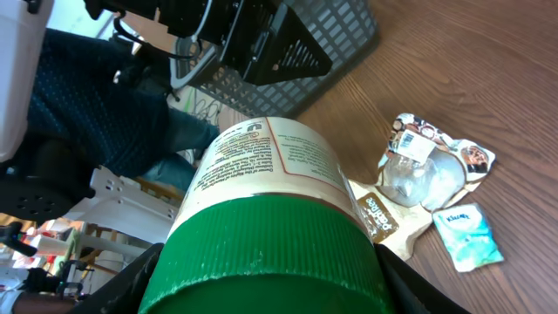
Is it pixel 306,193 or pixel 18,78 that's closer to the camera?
pixel 306,193

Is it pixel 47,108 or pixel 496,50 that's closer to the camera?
pixel 496,50

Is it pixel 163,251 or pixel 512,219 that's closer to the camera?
pixel 163,251

